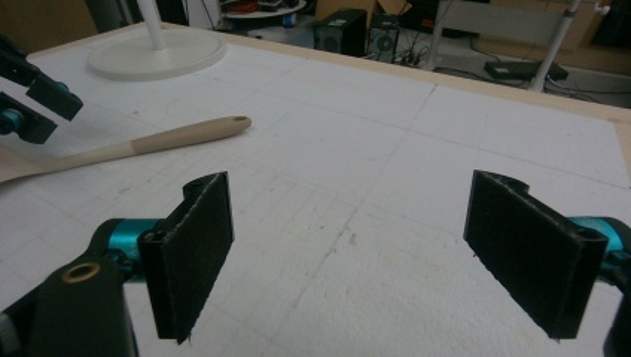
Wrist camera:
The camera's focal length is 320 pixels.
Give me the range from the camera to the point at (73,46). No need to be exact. 58 cm
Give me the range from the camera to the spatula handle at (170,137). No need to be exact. 32 cm
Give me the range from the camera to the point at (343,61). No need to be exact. 50 cm
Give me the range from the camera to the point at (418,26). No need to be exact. 266 cm
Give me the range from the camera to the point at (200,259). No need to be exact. 8 cm
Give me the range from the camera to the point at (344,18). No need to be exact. 177 cm
